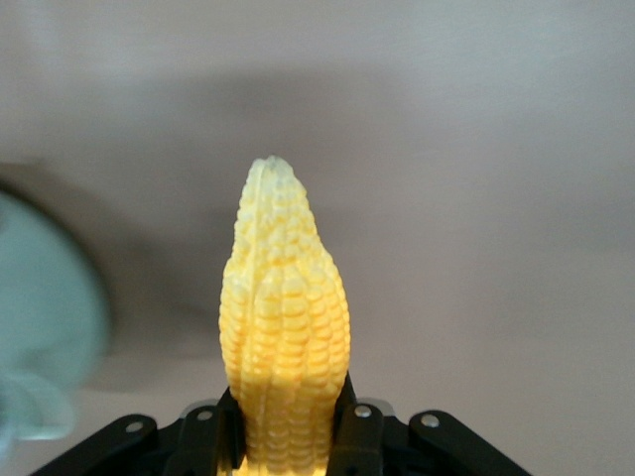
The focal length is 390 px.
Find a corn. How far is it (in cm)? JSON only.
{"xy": [285, 331], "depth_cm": 11.1}
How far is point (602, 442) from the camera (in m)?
0.40
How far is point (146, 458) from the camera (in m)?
0.10
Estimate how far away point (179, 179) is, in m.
0.34
